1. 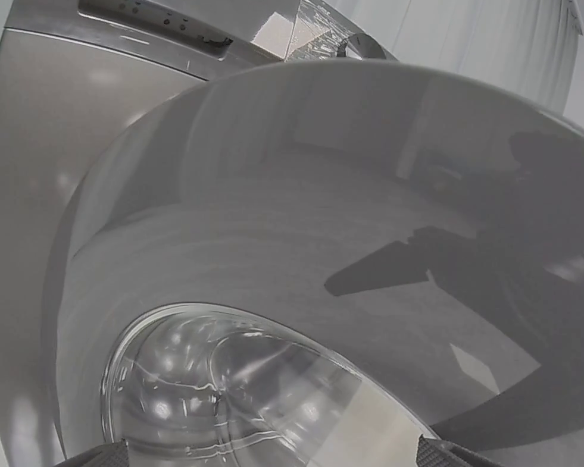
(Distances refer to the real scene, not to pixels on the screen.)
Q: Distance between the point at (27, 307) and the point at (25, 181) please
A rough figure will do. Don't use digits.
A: Five inches.
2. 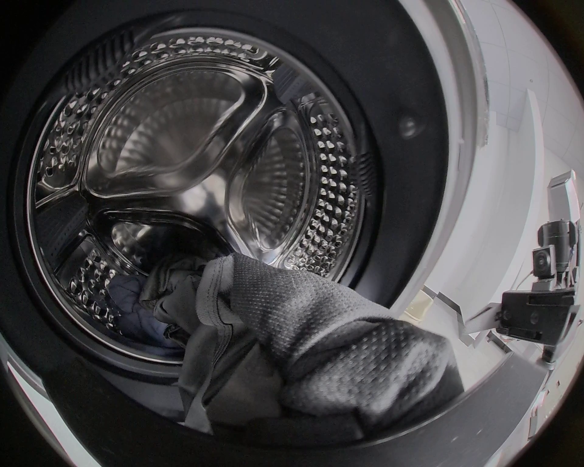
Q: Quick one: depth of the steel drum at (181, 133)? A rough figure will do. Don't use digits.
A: Eight inches.
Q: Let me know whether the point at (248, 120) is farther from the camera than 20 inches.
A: Nope.
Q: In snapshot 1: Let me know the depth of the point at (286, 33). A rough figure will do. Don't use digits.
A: Ten inches.
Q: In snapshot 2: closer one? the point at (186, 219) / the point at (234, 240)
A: The point at (186, 219).
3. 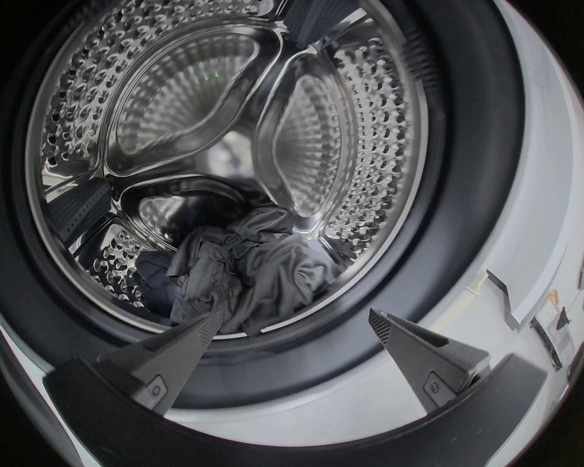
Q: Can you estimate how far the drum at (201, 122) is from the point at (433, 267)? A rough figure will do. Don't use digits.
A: Thirteen inches.
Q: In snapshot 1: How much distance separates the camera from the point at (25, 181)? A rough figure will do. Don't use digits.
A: Eight inches.
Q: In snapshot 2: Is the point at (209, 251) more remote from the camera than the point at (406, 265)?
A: Yep.
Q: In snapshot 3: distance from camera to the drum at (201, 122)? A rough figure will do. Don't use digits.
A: Seven inches.
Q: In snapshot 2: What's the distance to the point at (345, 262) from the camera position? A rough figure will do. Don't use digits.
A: Eight inches.
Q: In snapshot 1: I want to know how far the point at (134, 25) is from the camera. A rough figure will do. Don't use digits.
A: Eight inches.
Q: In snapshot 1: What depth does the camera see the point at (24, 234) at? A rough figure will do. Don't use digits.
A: Eight inches.
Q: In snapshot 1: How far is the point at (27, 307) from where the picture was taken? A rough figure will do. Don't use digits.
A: Eight inches.
